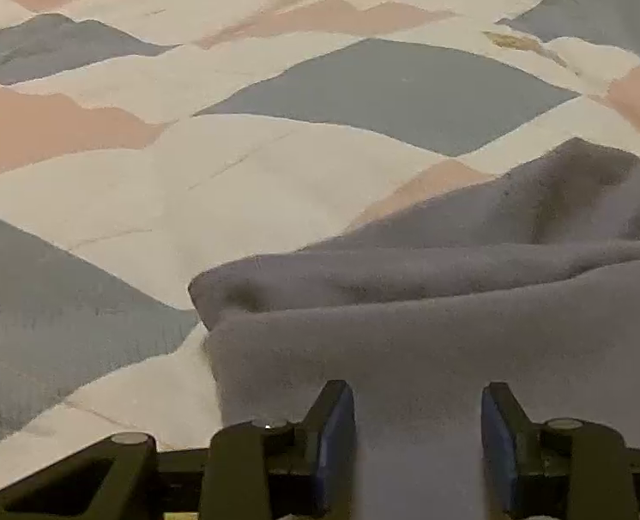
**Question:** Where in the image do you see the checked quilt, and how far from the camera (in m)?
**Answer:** (90, 53), 0.416m

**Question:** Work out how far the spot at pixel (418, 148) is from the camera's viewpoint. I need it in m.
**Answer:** Roughly 0.306m.

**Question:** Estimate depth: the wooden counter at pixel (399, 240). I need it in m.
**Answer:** No wooden counter in view.

